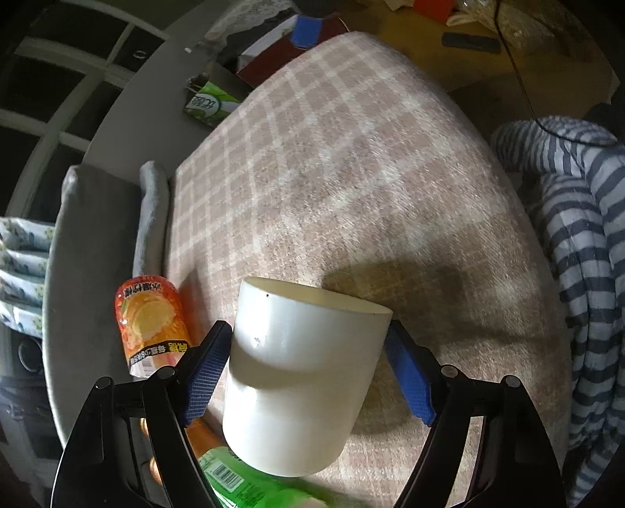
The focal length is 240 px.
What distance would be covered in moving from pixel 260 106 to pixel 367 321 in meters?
0.272

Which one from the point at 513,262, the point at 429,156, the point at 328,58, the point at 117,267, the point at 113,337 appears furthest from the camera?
the point at 117,267

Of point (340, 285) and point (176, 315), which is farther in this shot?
point (176, 315)

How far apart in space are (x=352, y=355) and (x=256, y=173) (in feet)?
0.642

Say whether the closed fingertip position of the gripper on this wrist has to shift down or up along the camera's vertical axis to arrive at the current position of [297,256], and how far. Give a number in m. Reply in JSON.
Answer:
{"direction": "up", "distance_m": 0.038}

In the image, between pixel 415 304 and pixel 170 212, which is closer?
pixel 415 304

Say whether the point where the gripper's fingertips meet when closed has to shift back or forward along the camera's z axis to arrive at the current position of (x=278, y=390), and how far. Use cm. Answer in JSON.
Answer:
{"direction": "back", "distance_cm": 5.0}

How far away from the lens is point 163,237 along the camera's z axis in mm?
325

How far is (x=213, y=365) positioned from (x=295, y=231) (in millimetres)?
115

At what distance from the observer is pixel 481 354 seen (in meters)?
0.095

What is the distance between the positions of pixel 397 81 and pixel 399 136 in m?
0.063

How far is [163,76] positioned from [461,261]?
2.656 feet

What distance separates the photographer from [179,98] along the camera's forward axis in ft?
1.626

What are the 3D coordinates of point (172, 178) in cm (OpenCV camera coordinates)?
(-24.0, -14.4, 36.0)

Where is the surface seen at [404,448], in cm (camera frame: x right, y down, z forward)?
(5.9, 11.4, 10.4)

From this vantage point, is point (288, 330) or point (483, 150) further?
point (483, 150)

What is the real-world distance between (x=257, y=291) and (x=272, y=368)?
0.095 feet

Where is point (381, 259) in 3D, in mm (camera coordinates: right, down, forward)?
(43, -1, 138)

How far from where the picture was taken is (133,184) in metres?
0.355

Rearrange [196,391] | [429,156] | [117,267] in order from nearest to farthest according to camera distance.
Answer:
[196,391]
[429,156]
[117,267]

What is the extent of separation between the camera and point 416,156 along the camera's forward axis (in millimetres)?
134

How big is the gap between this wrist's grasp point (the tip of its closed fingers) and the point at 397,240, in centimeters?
7.0

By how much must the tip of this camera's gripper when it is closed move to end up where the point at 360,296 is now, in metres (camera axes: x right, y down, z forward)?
(0.032, -0.013, 0.012)

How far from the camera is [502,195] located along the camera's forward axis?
0.102m

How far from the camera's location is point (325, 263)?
0.160 meters

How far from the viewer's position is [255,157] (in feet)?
0.749

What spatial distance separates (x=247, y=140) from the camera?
9.64 inches
